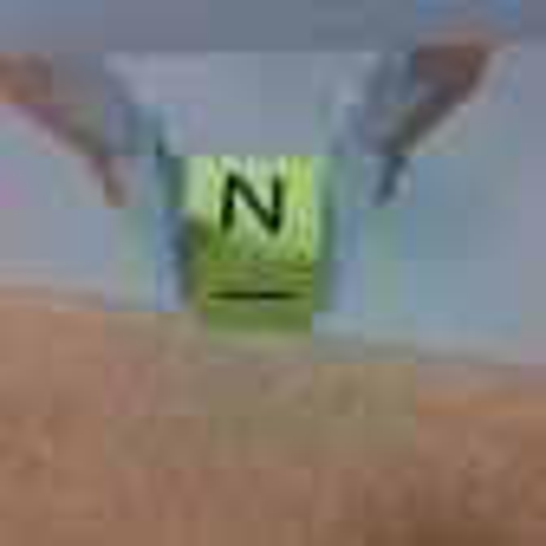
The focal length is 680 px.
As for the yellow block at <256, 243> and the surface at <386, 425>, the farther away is the surface at <386, 425>.
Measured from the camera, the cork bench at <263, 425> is 35.9 centimeters away.
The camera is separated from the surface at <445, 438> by 34.8 centimeters.
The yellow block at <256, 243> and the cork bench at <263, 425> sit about 19.7 centimeters from each other.
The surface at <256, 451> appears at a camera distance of 34.9 centimeters.
